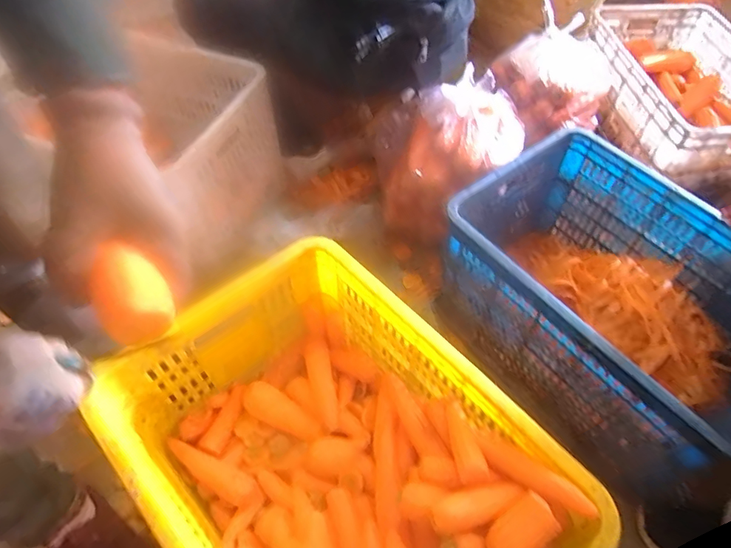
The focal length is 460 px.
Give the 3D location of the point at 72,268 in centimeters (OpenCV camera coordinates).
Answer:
(-16.7, -0.3, 28.3)

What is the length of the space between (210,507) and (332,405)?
0.217 meters

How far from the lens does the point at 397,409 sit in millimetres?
665

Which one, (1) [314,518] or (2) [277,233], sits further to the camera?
(2) [277,233]

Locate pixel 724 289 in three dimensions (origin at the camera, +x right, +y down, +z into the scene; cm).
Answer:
(65.3, 2.9, 78.9)

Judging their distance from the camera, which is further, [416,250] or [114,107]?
[416,250]

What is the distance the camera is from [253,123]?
0.983 meters

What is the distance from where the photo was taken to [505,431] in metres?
0.574

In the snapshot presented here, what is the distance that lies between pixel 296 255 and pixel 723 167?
1.037 m

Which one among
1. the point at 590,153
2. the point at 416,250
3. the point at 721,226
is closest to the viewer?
the point at 721,226

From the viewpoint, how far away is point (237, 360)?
0.730 meters

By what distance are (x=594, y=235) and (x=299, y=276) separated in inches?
25.77

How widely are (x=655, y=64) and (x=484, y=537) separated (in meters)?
1.455

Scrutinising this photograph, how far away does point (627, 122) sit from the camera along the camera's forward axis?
3.645ft

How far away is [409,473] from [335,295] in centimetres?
29.7

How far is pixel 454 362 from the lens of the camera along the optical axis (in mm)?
584

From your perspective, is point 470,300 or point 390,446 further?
point 470,300

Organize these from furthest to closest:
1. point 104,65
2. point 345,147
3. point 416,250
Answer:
point 345,147 → point 416,250 → point 104,65

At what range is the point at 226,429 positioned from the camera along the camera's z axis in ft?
2.433

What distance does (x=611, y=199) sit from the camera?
34.95 inches

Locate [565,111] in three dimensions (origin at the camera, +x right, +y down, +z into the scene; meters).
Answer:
(0.437, -0.355, 0.976)

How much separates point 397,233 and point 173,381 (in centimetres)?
57.4

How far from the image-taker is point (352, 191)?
3.781ft
